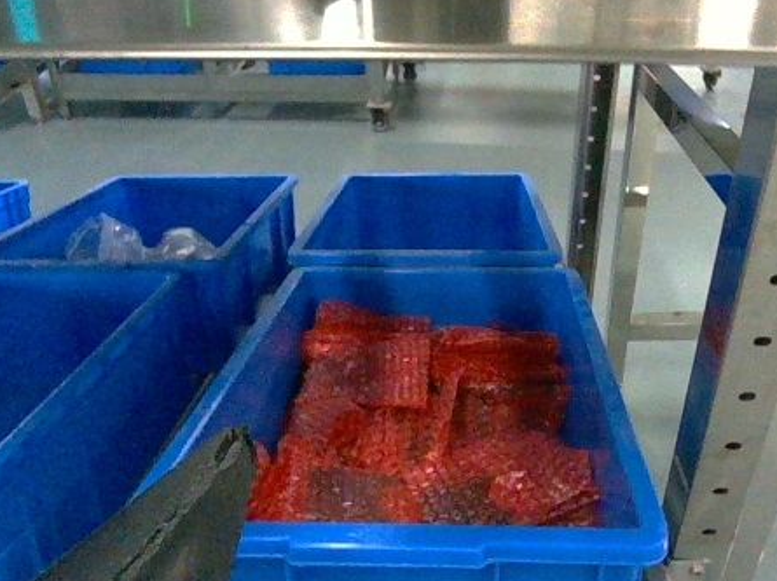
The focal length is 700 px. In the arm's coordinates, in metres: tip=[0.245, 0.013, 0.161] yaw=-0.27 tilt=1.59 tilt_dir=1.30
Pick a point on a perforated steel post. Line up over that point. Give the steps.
Perforated steel post: pixel (751, 346)
Going straight down, the gripper lands: below the picture
Gap right in the picture: about 0.182 m
Gap up in the picture: about 0.328 m
Picture right, in the arm's axes = (cos(yaw), sin(yaw)) = (cos(-0.27), sin(-0.27)) = (0.964, -0.267)
Picture up, in the arm's axes = (-sin(yaw), cos(yaw)) = (0.267, 0.964)
Move = gap right * picture right + gap up * picture up = 0.182 * (0.964, -0.267) + 0.328 * (0.267, 0.964) = (0.263, 0.268) m
New position = tip + move = (0.245, 0.013) + (0.263, 0.268) = (0.508, 0.281) m
Distance to move = sqrt(0.263^2 + 0.268^2) = 0.375 m
Lined up before the move (within 0.02 m)? 0.375 >= 0.02, so no
